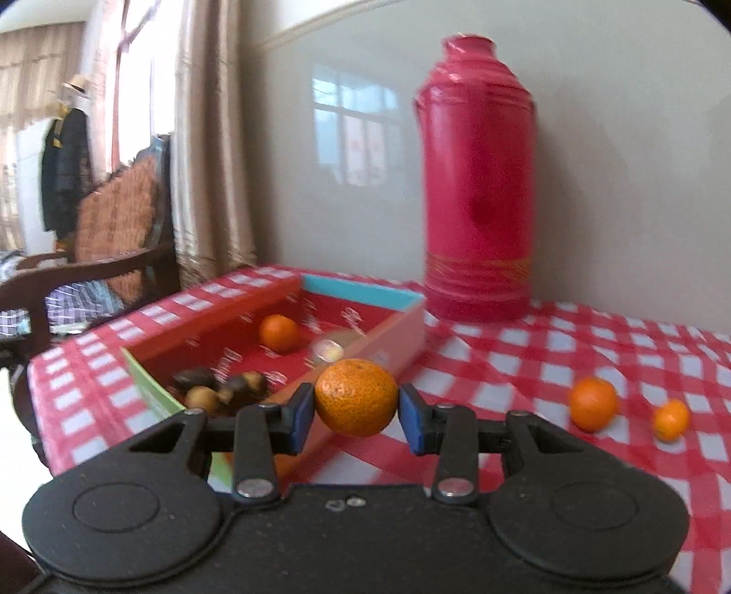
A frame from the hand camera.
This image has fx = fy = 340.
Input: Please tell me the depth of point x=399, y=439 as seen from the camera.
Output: 226 mm
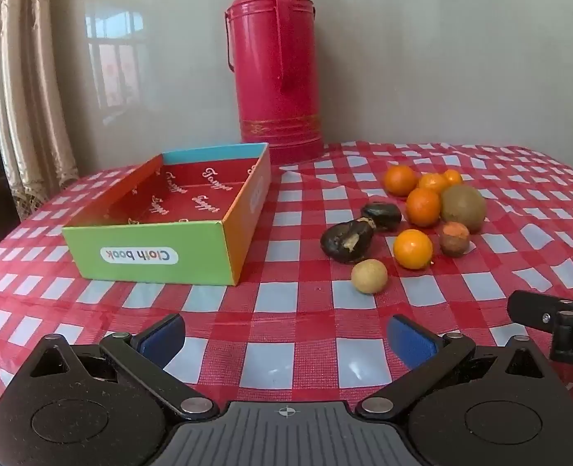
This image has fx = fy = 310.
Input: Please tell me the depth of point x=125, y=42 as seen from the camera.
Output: 529 mm
